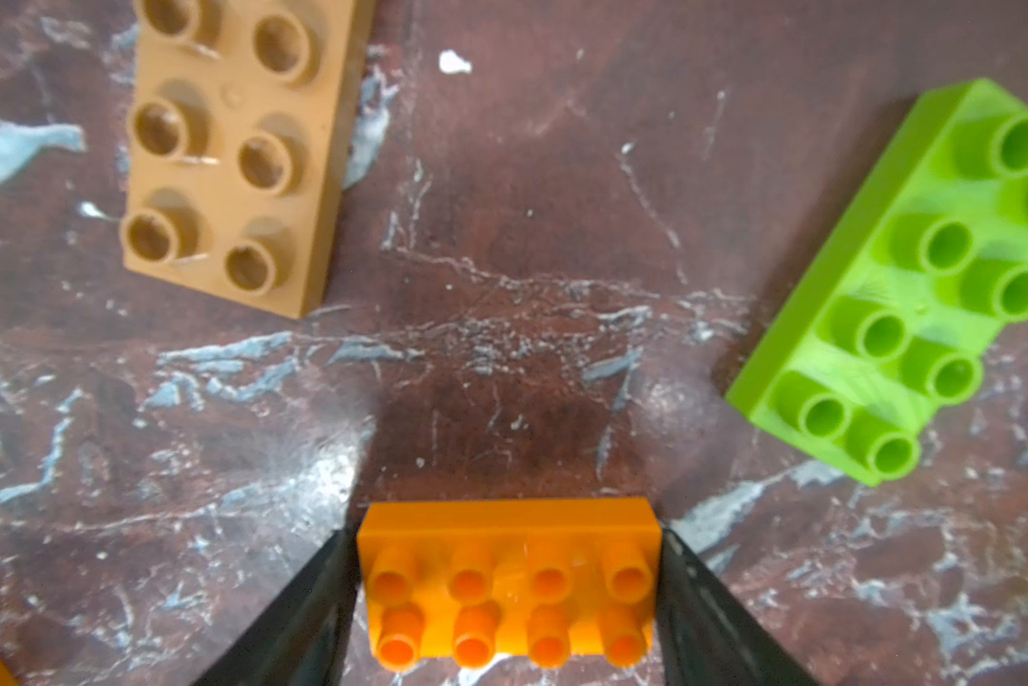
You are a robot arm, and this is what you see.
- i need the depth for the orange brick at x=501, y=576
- Approximately 8.6 cm.
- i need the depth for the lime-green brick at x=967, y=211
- Approximately 6.7 cm.
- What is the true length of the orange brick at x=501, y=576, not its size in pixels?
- Approximately 5.9 cm.
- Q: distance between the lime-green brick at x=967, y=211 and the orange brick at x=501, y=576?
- Approximately 10.4 cm.
